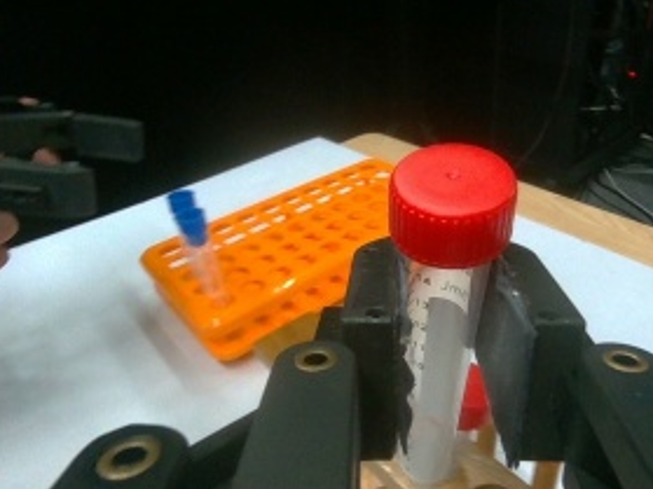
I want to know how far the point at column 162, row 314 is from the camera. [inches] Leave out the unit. 16.6
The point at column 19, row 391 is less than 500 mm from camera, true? yep
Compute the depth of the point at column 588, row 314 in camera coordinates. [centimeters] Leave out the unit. 35.4
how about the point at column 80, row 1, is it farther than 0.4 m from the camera yep
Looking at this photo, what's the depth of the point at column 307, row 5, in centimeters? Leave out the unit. 140.0
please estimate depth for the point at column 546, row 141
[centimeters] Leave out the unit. 155.9
